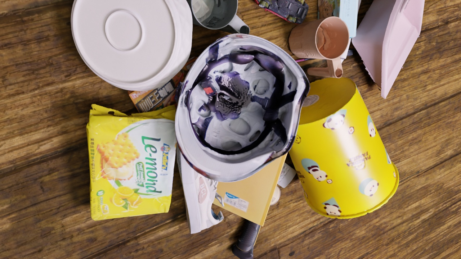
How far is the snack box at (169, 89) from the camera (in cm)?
65.6
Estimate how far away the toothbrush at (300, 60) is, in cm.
78.8
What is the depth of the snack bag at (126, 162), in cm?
64.1
